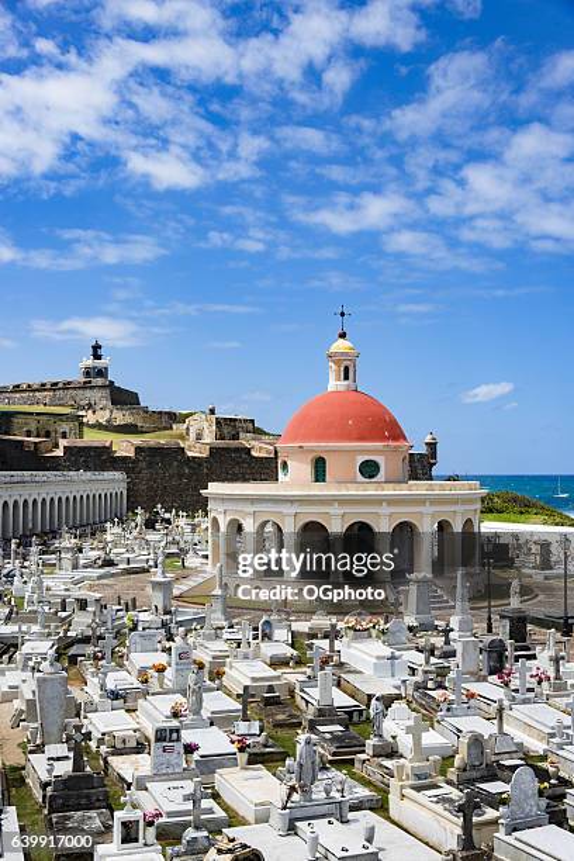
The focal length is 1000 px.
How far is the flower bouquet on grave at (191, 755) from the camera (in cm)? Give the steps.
Endpoints: (191, 741), (191, 769)
Actual span ≈ 37.1 cm
Apparent span = 769 − 741 = 28 px
Depth = focal length × actual span / apparent span = 1000 × 37.1 / 28 = 1325.0 cm
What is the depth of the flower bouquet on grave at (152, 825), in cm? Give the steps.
Endpoints: (152, 809), (152, 845)
Actual span ≈ 39.1 cm
Apparent span = 845 − 809 = 36 px
Depth = focal length × actual span / apparent span = 1000 × 39.1 / 36 = 1086.1 cm
